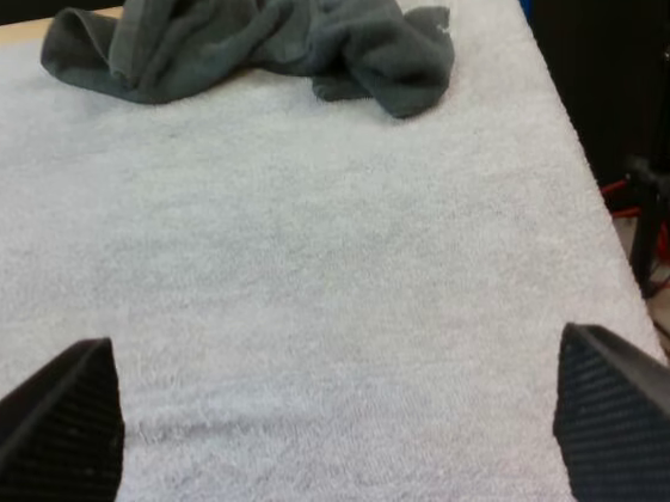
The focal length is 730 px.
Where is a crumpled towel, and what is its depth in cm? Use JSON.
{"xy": [265, 29], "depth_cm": 61.8}
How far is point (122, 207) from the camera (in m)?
0.537
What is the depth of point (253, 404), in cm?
40.2
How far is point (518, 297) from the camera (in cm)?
42.4
